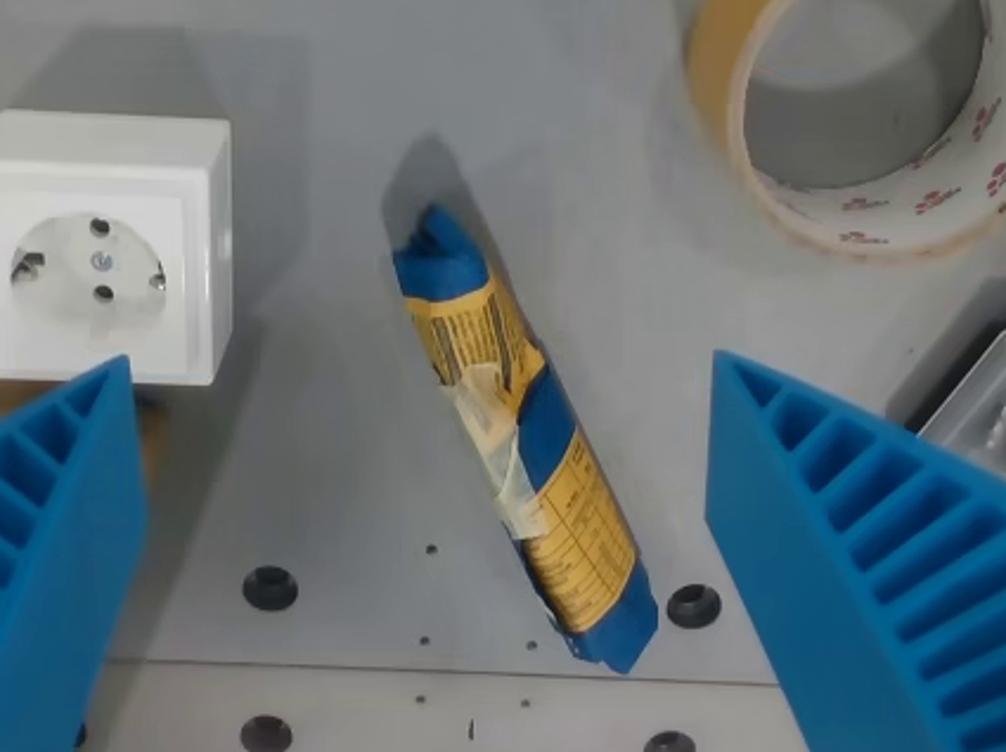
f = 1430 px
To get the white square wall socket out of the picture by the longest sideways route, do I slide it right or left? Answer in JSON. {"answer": "right"}
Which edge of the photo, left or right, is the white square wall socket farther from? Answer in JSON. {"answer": "right"}
